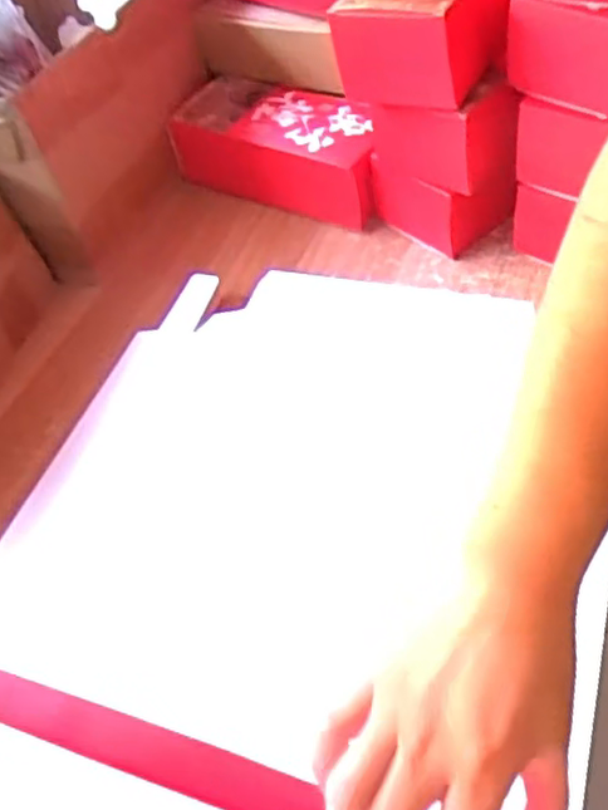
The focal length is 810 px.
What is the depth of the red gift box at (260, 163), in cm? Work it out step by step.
Endpoints: (169, 122), (372, 179)
True size ≈ 18.8 cm
Size in the image = √((372 − 169)² + (179 − 122)²) = 211 px
Depth = focal length × true size / size in the image = 810 × 18.8 / 211 = 72.2 cm
